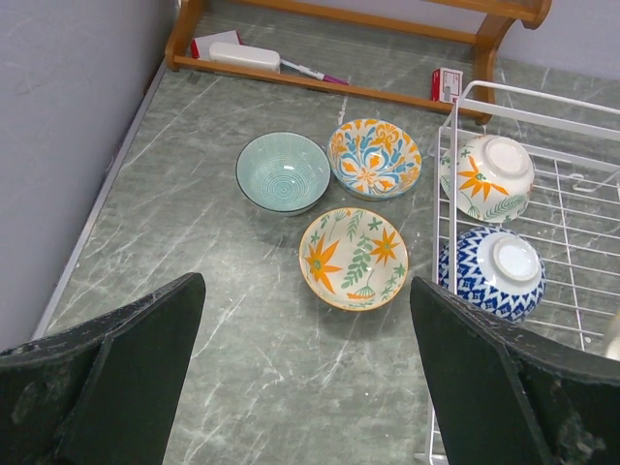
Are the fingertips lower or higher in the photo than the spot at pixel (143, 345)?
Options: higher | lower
higher
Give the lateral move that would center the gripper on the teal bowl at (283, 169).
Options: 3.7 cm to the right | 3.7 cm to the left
3.7 cm to the left
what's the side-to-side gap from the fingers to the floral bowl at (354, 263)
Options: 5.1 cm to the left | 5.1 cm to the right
5.1 cm to the right
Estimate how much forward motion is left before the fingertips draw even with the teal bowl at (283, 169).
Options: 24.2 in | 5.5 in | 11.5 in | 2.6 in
11.5 in
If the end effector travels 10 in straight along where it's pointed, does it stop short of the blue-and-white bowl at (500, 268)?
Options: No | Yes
No
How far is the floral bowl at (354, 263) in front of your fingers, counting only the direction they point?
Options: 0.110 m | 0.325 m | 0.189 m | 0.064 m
0.189 m
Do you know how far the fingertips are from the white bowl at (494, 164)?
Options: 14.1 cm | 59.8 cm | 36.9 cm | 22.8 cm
36.9 cm
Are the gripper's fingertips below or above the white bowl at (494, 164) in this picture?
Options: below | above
below
